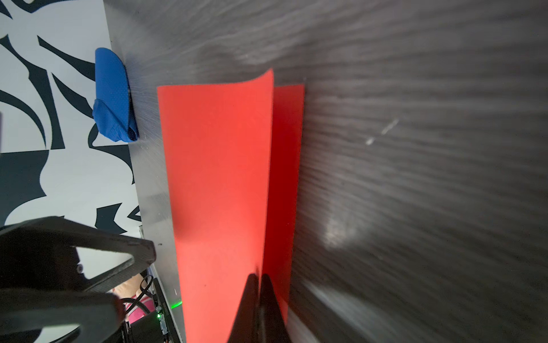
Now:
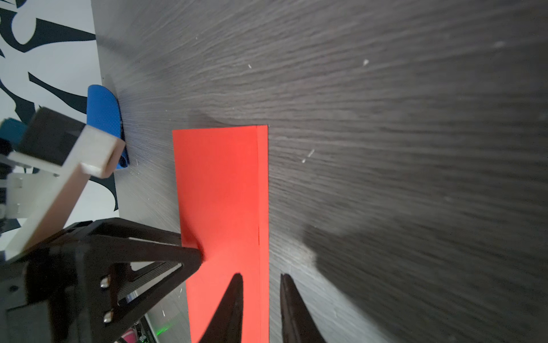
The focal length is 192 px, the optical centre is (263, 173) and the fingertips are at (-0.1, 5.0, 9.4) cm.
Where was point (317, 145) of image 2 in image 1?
[406, 110]
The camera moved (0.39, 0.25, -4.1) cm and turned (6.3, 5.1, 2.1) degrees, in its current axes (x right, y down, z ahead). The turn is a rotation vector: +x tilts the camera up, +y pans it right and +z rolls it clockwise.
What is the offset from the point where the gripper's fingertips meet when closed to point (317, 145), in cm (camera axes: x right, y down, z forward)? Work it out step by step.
In image 1: (406, 110)
Lens distortion: small
Without the rotation = (406, 110) rotated by (-6.3, -5.1, -2.1) degrees = (376, 131)
Parallax in x = 376 − 317 = 59 px
Pixels from centre = 376 − 263 = 113 px
Depth = (focal length × move right − pixels from centre × move ahead) / parallax = (192 × 0.39 − 113 × (-4.1)) / 59 = (74.88 − (-463.3)) / 59 = 538.18 / 59 = 9.1 cm
Right of the camera = (x − centre x) × depth / focal length = (317 − 263) × 9.1 / 192 = 2.6 cm
Down from the camera = (y − centre y) × depth / focal length = (145 − 173) × 9.1 / 192 = -1.3 cm
From the fingertips = (right, down, depth) − fingertips = (2.6, -1.3, 9.1) − (-0.1, 5.0, 9.4) = (2.7, -6.3, -0.3) cm
Would closing now pinch that exact spot? no
